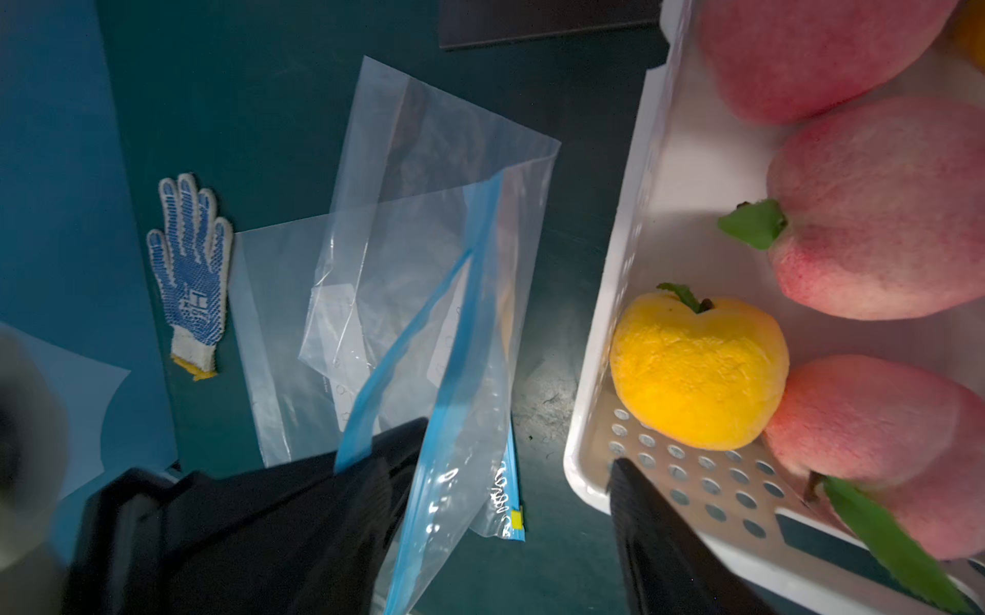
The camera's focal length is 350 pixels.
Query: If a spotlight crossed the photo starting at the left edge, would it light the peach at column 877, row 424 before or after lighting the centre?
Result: after
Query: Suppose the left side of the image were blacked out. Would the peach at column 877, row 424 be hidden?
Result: no
